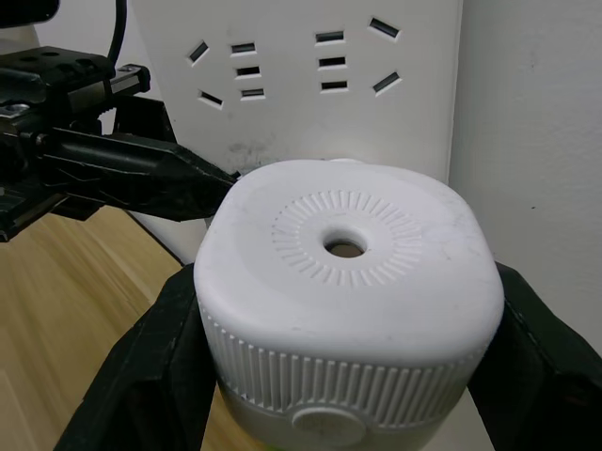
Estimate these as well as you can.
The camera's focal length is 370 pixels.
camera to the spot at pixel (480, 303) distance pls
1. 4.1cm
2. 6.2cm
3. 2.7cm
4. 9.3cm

2

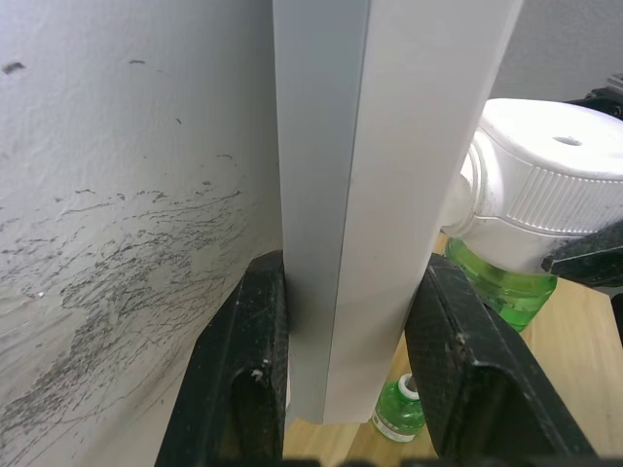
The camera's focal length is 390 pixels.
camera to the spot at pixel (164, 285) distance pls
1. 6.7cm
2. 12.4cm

2

